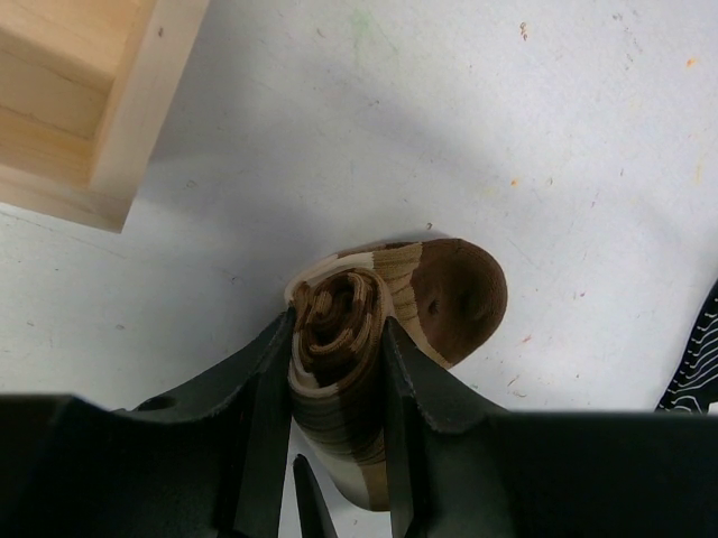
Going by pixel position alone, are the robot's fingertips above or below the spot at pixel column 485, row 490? above
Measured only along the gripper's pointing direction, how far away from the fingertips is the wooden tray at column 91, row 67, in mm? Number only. 17
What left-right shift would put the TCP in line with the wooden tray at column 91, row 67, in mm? 55 to the left
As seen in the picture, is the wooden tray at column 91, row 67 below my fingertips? no
